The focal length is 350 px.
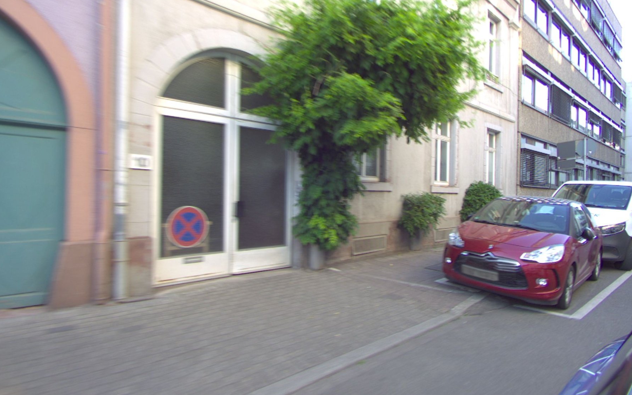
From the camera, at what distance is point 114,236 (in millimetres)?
4341

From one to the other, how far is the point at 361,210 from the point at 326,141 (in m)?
2.25

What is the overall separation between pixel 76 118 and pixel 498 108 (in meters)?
11.9

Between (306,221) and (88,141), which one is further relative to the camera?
(306,221)

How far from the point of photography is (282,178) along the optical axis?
658 centimetres

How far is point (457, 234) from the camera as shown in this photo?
5700 mm

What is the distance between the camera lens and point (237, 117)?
5735 mm

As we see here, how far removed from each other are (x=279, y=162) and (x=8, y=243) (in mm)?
4279

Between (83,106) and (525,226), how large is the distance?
248 inches

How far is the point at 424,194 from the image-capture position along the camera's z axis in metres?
8.30

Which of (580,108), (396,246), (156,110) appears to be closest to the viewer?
(156,110)

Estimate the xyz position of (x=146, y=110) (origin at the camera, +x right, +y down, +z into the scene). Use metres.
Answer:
(-2.23, -1.10, 4.58)

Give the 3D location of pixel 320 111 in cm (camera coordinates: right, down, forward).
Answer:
(6, -115, 491)

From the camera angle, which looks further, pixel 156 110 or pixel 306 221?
pixel 306 221

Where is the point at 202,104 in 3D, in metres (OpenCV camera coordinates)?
(-1.73, -1.36, 5.34)

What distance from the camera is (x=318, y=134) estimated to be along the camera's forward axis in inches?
206

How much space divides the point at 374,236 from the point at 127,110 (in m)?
5.27

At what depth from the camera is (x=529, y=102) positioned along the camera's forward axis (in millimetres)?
13932

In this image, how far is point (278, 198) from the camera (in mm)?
6857

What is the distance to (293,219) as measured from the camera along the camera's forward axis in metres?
6.52

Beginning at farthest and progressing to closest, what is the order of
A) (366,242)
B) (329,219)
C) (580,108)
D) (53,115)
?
(580,108) > (366,242) > (329,219) > (53,115)

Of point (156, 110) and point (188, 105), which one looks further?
point (188, 105)

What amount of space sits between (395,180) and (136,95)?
5.64 m
